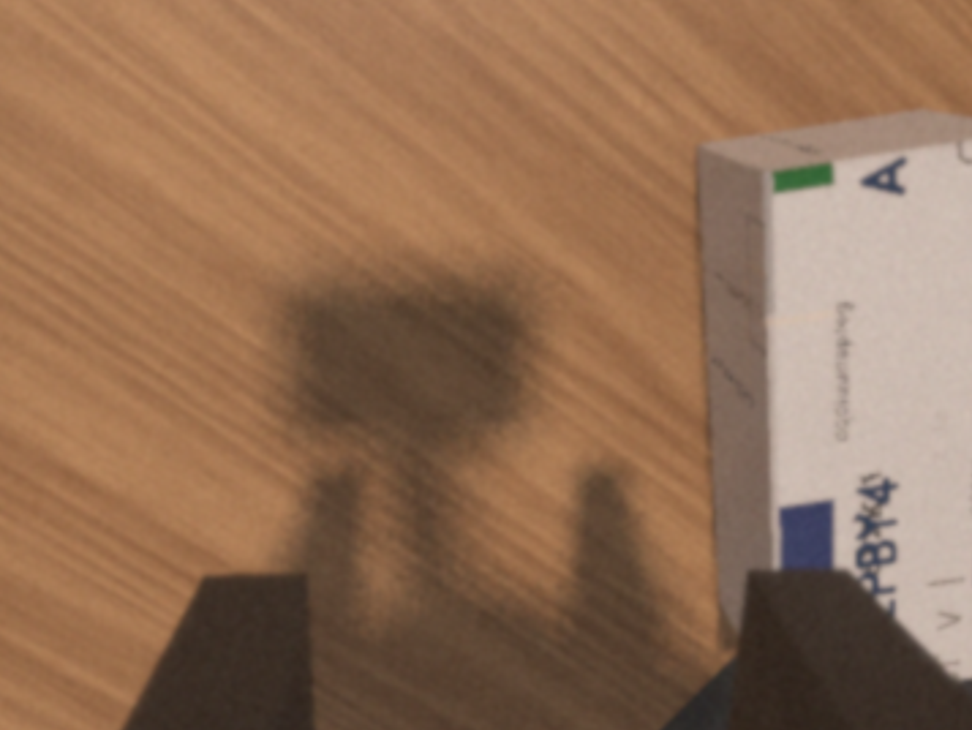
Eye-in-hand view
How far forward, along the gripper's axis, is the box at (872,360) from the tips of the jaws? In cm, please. 6.3 cm more.
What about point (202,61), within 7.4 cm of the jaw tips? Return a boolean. false
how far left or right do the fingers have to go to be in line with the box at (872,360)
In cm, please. 5.9 cm right, approximately.
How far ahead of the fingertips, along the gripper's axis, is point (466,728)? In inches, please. Roughly 3.9 in.
